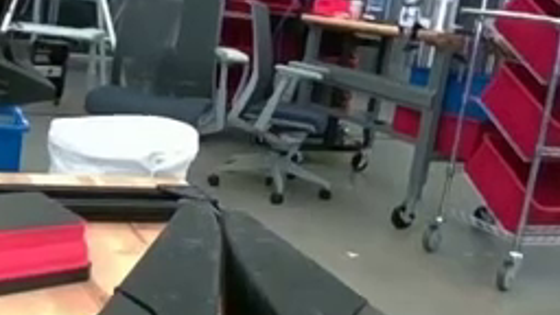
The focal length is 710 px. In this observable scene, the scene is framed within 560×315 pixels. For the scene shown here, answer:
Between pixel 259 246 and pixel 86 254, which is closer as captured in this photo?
pixel 259 246

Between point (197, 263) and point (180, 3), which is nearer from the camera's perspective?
point (197, 263)

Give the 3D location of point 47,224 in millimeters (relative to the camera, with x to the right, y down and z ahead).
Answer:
(-203, 59, 597)

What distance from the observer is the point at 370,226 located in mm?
3585

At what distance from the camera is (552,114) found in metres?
3.093

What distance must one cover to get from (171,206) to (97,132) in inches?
45.44

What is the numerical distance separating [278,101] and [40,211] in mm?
3143

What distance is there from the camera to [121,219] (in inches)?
31.37

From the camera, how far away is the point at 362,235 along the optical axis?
3.449 meters

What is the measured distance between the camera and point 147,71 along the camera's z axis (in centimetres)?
309.9

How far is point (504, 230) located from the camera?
3.206 meters

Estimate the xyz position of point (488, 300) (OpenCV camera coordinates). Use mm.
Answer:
(771, 541, 2918)

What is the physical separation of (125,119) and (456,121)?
1873 mm

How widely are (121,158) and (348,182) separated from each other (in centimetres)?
266.8

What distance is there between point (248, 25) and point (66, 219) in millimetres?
3311

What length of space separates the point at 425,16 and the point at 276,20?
816 millimetres

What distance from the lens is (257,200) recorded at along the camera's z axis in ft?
12.006

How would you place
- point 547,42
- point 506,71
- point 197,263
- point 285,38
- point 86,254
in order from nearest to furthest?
point 197,263, point 86,254, point 547,42, point 506,71, point 285,38

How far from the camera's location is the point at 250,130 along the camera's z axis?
3.723 meters

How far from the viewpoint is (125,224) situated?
0.787 metres

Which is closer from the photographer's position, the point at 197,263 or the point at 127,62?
the point at 197,263

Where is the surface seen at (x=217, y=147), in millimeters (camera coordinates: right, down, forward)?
(-393, -61, 4324)

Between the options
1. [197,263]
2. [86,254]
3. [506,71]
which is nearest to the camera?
[197,263]
